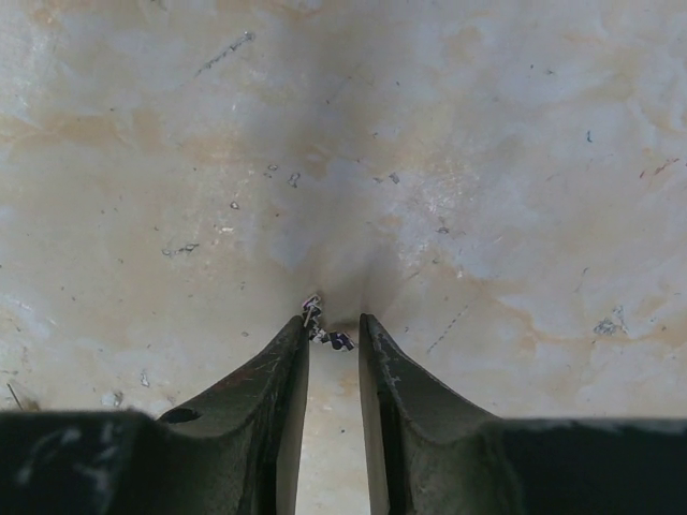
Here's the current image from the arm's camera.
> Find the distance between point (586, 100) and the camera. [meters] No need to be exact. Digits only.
0.13
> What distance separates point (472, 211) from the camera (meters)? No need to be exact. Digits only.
0.14
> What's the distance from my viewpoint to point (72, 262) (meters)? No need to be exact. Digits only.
0.14
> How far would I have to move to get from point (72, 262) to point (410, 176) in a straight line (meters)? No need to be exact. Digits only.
0.10
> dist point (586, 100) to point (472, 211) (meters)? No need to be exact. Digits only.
0.04
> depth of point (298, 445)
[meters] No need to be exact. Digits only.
0.13
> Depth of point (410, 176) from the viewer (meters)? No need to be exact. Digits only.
0.13
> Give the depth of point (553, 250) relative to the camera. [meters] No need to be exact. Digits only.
0.14
